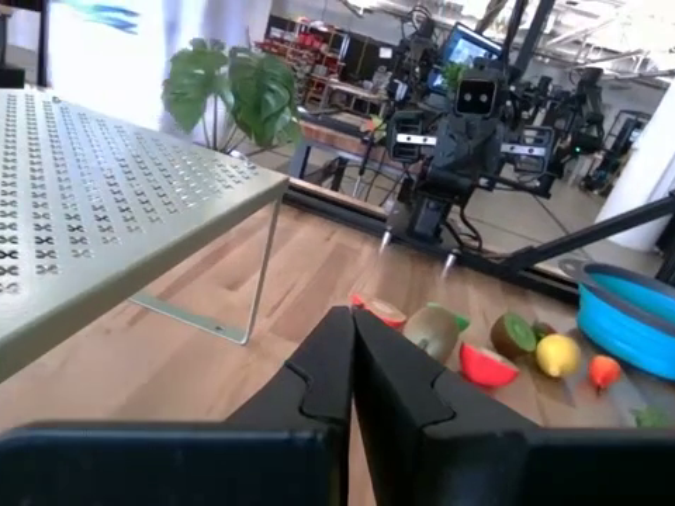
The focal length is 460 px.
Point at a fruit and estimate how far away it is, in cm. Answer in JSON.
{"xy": [556, 349], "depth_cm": 53.1}
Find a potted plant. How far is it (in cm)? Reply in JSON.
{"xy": [238, 78], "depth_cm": 51.6}
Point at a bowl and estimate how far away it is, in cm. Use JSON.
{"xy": [653, 325], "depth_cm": 60.9}
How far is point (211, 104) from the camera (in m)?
0.568
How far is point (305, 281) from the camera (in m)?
0.538
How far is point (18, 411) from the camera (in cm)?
27.4
